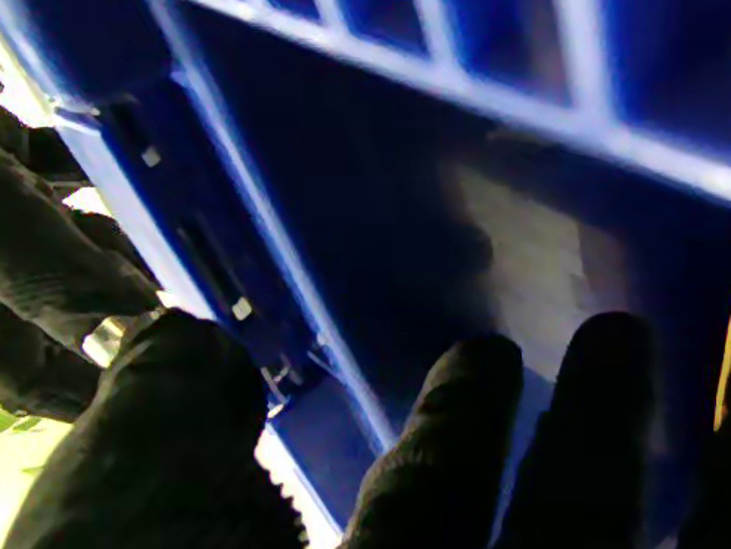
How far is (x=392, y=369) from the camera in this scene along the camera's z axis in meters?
0.178

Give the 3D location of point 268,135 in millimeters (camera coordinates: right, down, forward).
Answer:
(-16, -24, 141)

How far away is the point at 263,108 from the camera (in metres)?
0.138

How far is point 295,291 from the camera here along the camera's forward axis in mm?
161

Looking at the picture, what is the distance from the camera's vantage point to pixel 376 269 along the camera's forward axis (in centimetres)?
16.8

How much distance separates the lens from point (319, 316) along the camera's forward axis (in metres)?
0.161

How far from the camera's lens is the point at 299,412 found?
7.09 inches

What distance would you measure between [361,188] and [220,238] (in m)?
0.028

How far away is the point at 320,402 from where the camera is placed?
7.11 inches

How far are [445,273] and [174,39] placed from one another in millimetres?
81

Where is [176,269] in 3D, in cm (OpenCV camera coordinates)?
(-3.3, -0.1, 15.6)

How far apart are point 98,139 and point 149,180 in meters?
0.011

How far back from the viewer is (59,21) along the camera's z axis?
0.121 meters

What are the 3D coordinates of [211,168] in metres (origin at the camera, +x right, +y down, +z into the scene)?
(-0.026, -0.019, 0.148)

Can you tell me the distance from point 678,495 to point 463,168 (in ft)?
0.521

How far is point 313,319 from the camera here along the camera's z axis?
16.3 cm
